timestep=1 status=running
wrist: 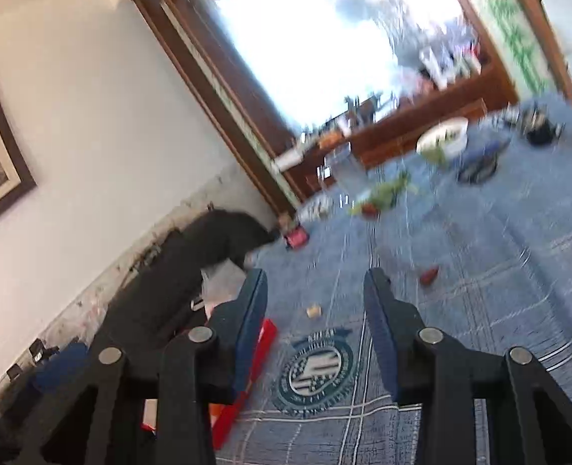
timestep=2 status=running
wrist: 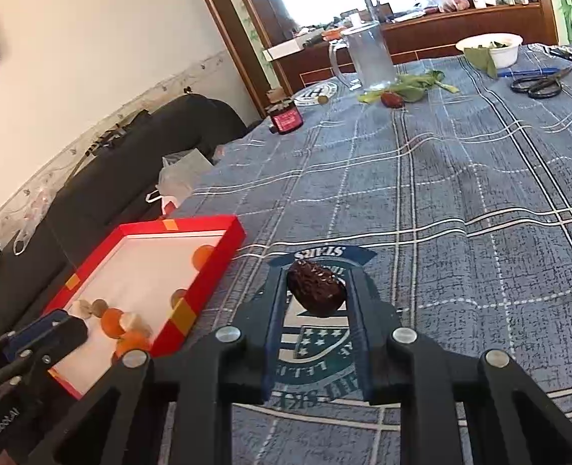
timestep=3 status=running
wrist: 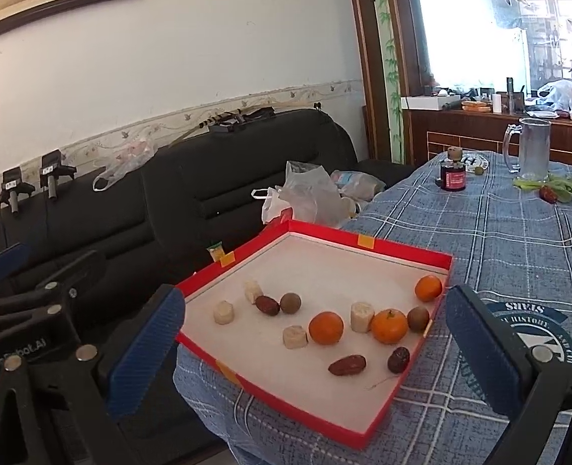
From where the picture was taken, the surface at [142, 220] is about 101.1 cm away.
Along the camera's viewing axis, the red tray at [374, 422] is 17.8 cm out.
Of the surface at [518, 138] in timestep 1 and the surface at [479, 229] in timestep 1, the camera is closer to the surface at [479, 229] in timestep 1.
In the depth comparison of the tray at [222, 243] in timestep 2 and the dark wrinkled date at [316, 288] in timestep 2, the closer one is the dark wrinkled date.
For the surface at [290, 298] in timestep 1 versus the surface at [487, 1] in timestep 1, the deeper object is the surface at [487, 1] in timestep 1.
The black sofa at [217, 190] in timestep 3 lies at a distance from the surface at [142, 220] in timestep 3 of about 31.1 cm.
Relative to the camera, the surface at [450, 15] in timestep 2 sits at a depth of 72.3 cm.
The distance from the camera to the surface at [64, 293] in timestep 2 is 36.8 cm.
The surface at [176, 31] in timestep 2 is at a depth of 138.8 cm.
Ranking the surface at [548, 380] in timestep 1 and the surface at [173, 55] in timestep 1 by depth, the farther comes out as the surface at [173, 55] in timestep 1.
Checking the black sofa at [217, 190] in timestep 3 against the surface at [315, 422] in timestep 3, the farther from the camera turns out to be the black sofa at [217, 190] in timestep 3.
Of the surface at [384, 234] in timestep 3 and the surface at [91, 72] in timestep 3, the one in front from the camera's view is the surface at [384, 234] in timestep 3.
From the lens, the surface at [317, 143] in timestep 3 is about 141.4 cm away.
